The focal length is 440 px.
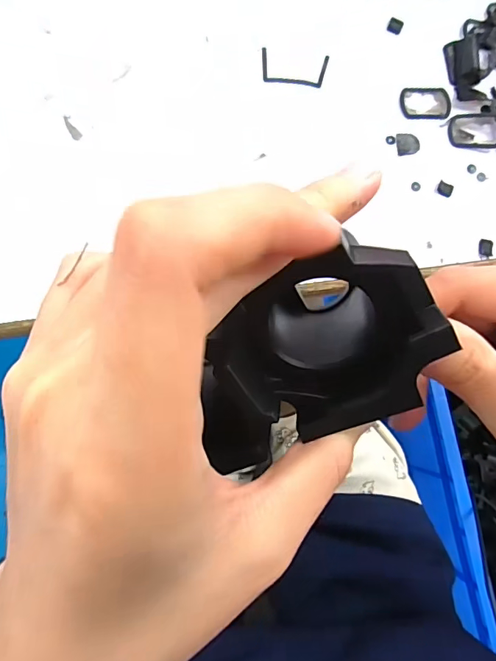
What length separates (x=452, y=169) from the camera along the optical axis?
0.210 m

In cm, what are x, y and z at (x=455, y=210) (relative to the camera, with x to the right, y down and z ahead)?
(9.7, -5.6, 20.7)

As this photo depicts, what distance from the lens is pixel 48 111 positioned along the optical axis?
7.77 inches

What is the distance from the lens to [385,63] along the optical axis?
0.215 metres

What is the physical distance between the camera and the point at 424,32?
0.717 ft

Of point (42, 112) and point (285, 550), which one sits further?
point (42, 112)

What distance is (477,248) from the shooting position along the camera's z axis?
0.205 metres

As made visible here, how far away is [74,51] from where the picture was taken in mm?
201

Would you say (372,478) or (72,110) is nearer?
(72,110)

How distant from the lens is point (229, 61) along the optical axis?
20.9 cm

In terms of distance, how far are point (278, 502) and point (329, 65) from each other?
0.203 m

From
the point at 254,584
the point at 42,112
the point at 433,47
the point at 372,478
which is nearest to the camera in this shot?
the point at 254,584

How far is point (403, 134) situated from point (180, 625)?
21.2 centimetres

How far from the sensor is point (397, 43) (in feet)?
0.714

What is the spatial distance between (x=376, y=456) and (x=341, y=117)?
243 mm

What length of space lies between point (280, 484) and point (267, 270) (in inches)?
1.98

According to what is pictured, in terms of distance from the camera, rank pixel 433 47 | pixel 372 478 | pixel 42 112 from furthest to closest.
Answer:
1. pixel 372 478
2. pixel 433 47
3. pixel 42 112

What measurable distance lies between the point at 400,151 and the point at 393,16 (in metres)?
0.072

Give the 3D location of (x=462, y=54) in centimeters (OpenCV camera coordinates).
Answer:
(10.4, -13.4, 21.5)

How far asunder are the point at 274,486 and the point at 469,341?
0.217 feet

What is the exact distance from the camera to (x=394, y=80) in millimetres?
214

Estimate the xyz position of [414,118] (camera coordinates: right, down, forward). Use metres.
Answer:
(0.080, -0.102, 0.212)

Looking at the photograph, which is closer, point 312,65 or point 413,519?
point 312,65
